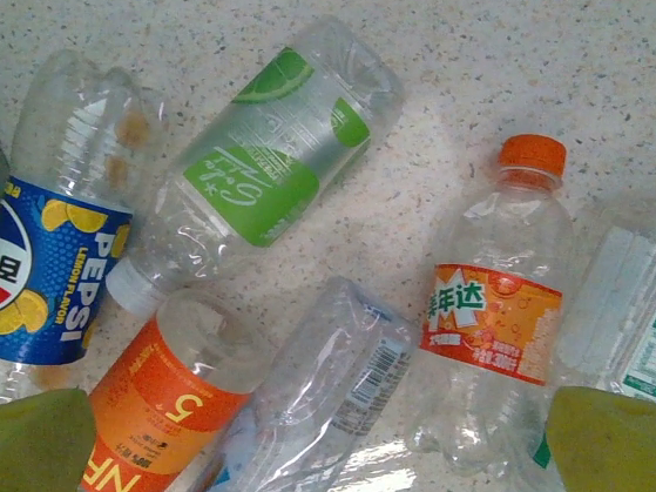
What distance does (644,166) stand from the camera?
0.25 meters

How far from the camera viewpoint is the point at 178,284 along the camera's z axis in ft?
0.70

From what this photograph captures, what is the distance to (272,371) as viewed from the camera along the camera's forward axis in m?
0.21

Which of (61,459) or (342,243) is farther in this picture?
(342,243)

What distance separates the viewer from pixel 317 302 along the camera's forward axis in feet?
0.71

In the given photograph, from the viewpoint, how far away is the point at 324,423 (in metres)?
0.20

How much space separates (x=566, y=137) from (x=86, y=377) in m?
0.29

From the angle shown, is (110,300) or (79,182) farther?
(110,300)

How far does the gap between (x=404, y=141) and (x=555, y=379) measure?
138 mm

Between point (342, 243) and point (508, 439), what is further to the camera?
point (342, 243)

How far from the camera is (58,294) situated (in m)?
0.20

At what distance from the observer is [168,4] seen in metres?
0.25

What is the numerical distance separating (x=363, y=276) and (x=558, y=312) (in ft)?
0.31

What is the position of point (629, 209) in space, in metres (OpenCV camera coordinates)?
(0.157, -0.019, 0.242)

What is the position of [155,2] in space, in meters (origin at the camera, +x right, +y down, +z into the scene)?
(-0.097, -0.136, 0.250)

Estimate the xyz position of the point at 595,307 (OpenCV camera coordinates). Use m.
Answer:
(0.116, 0.027, 0.203)

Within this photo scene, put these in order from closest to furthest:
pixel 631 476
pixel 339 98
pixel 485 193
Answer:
pixel 631 476 → pixel 339 98 → pixel 485 193

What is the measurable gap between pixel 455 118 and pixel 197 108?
14.1cm

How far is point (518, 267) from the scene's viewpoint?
197 mm

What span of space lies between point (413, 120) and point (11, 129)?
0.745 ft

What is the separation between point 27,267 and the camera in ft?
0.64

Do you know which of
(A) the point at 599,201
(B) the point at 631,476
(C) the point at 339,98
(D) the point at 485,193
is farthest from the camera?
(A) the point at 599,201

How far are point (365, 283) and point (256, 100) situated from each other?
0.365ft
